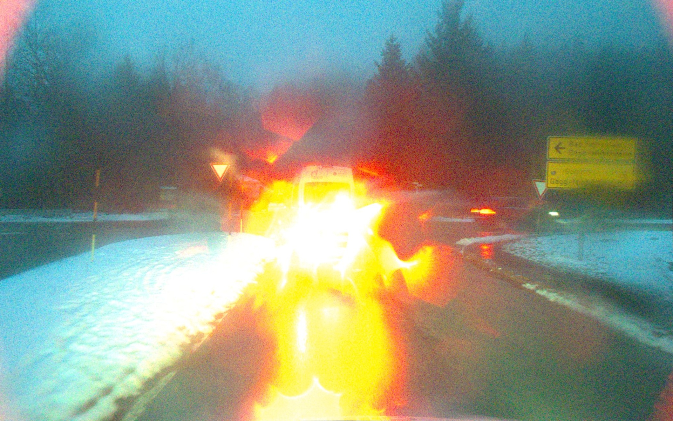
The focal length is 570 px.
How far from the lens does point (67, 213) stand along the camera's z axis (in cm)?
3695

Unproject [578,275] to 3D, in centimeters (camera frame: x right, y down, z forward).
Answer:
(520, 144, 1246)

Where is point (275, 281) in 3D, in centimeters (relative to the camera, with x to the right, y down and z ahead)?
(-131, 140, 1114)

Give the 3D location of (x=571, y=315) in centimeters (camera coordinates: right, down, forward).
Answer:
(333, 150, 820)

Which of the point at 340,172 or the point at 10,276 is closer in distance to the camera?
the point at 10,276

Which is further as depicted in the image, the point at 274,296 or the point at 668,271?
the point at 668,271

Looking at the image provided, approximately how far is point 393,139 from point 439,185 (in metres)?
6.95

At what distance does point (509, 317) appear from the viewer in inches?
319

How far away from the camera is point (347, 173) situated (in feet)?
62.7

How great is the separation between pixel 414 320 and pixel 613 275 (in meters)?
6.68

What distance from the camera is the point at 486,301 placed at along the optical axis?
923 cm

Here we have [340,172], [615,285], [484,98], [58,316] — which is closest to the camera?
[58,316]

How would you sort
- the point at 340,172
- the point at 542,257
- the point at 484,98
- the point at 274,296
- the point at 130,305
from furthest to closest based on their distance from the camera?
the point at 484,98 → the point at 340,172 → the point at 542,257 → the point at 274,296 → the point at 130,305

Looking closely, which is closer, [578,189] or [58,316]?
[58,316]

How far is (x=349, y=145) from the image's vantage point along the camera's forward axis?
62.0 meters

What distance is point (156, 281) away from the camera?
30.6ft

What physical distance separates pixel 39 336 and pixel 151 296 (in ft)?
8.22

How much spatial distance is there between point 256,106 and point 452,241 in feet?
31.1

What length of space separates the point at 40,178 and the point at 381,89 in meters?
35.1

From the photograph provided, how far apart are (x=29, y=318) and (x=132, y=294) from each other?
1.86 m

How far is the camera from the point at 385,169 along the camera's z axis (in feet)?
198

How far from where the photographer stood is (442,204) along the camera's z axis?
48.0 m

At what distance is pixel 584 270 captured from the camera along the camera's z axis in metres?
13.1
